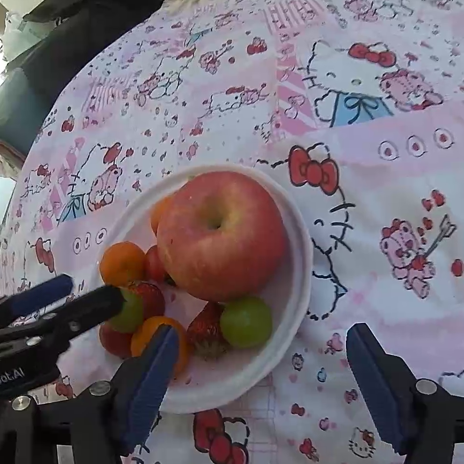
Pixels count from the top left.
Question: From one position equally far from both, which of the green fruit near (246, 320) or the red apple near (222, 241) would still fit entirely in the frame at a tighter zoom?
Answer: The green fruit

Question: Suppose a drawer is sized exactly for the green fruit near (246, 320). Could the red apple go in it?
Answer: No

